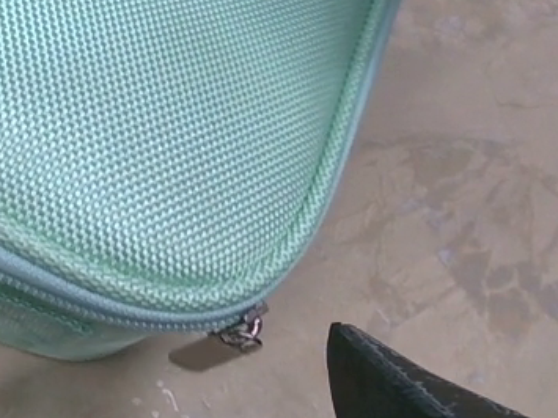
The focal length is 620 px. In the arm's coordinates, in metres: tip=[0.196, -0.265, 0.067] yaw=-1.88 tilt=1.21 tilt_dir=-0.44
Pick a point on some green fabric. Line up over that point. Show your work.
Green fabric: at (102, 57)
Going straight down, the gripper lands at: (157, 340)
Error right in the picture ≈ -0.025 m
Error up in the picture ≈ 0.049 m
Picture right, in the arm's axes = (cos(yaw), sin(yaw)) = (cos(-1.88), sin(-1.88)) = (-0.304, -0.953)
Picture up, in the arm's axes = (-sin(yaw), cos(yaw)) = (0.953, -0.304)
Move = error right * picture right + error up * picture up = -0.025 * (-0.304, -0.953) + 0.049 * (0.953, -0.304) = (0.054, 0.009) m
New position = tip + move = (0.196, -0.265) + (0.054, 0.009) = (0.250, -0.256) m
Length of the move = sqrt(0.054^2 + 0.009^2) = 0.055 m
Lined up before the move (within 0.02 m)? 0.055 >= 0.02, so no
